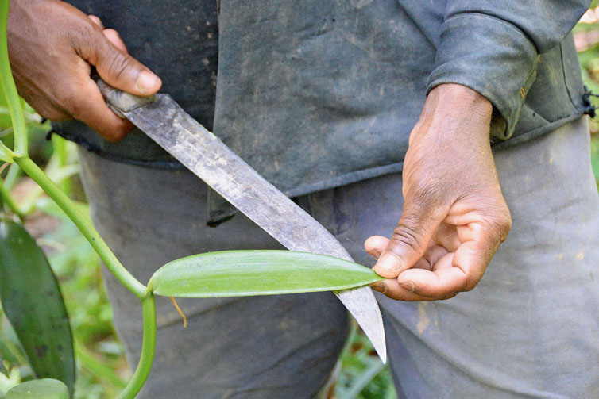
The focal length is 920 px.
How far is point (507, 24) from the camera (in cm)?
71.2
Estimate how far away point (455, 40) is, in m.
0.72
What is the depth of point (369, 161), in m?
0.80
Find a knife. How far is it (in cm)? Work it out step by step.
Pixel: (243, 189)
Opposite edges: (98, 78), (386, 351)
Span in the image = sqrt((386 - 98)**2 + (351 - 78)**2) = 397 px
Real span ~ 33.0 cm
Depth = focal length * real span / span in the image = 920 * 33.0 / 397 = 76.5 cm
